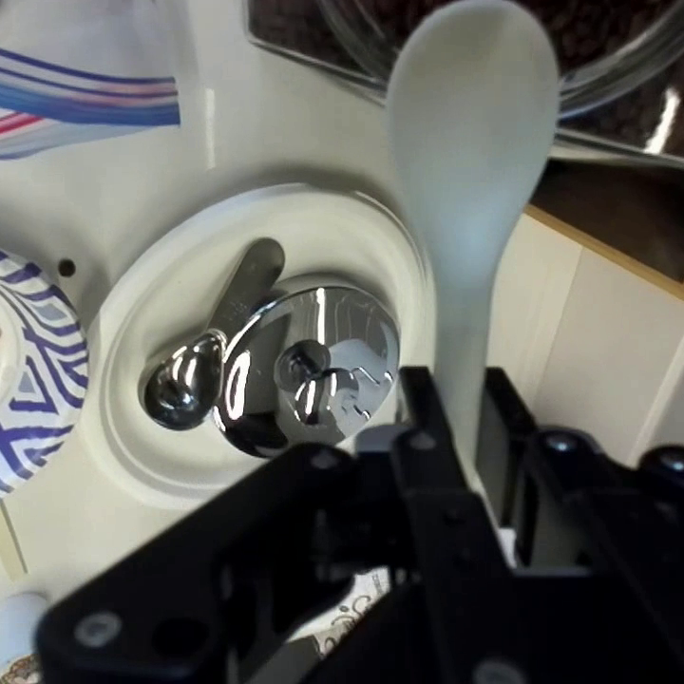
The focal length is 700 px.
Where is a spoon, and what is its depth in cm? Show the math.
Location: (181, 388)
Edges: (161, 424), (253, 242)
Apparent size = √((253 - 161)² + (424 - 242)²) = 204 px
Actual size ≈ 11.0 cm
Depth = focal length · actual size / apparent size = 700 · 11.0 / 204 = 37.7 cm
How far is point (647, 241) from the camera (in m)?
0.389
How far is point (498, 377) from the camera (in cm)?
16.1
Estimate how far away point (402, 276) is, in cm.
44.4
